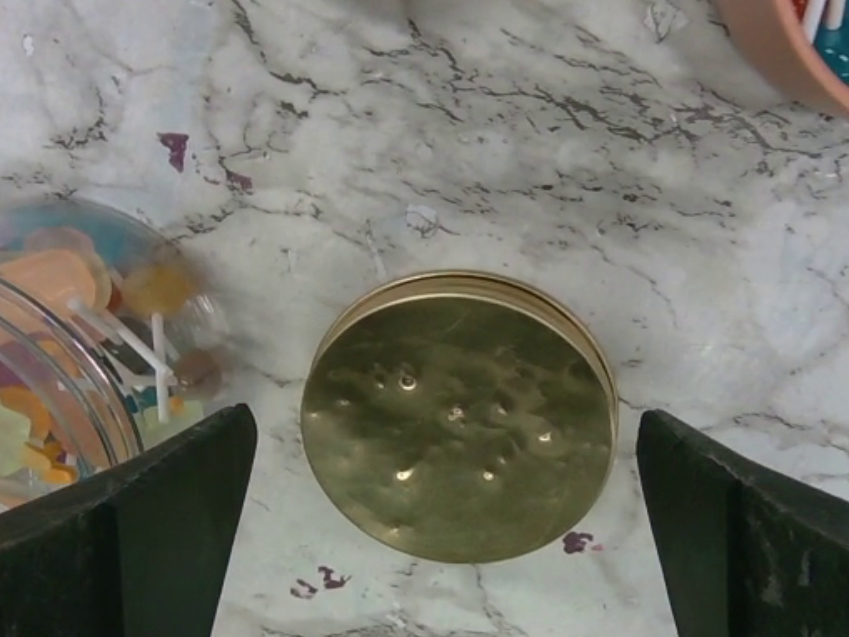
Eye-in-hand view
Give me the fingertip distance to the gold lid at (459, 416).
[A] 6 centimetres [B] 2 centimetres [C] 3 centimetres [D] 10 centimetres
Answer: [B] 2 centimetres
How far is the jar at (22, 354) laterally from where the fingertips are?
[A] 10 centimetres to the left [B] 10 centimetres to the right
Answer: [A] 10 centimetres to the left
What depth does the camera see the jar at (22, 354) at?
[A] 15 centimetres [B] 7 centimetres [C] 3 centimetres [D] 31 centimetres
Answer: [A] 15 centimetres
